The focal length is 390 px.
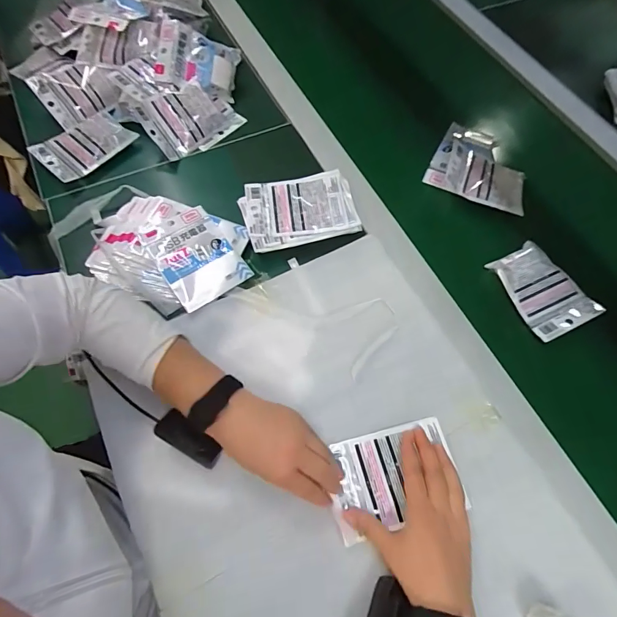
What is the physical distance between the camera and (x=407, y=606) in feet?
1.09

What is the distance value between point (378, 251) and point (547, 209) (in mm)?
405

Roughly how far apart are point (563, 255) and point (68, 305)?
0.78m

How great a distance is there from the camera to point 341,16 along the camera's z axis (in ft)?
3.64

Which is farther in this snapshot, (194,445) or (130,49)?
(130,49)

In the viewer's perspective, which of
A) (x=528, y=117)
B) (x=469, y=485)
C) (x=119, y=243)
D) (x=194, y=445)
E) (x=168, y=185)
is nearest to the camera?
(x=194, y=445)

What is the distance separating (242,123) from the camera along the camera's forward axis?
65.7 cm

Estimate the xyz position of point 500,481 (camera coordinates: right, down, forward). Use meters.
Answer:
(0.211, 0.190, 0.430)

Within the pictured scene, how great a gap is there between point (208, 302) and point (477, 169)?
463 millimetres

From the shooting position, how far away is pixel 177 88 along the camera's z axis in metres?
0.61

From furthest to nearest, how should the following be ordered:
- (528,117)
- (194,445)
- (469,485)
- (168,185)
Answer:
(528,117) → (168,185) → (469,485) → (194,445)

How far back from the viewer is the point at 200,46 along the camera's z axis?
24.32 inches

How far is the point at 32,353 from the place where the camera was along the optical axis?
1.169ft

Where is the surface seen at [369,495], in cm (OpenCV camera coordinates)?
(6.4, 19.7, 41.1)

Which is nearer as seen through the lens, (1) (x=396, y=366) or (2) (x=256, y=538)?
(2) (x=256, y=538)

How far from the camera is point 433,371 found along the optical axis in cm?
47.5

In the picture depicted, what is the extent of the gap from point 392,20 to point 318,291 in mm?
843

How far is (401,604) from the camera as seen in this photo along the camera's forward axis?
0.34 m

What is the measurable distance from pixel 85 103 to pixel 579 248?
0.87 metres

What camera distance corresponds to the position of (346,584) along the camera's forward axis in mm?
371

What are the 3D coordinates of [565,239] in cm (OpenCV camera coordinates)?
(46.3, -12.5, 70.4)

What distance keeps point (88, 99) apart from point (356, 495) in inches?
27.47

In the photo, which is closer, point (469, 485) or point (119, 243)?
point (469, 485)
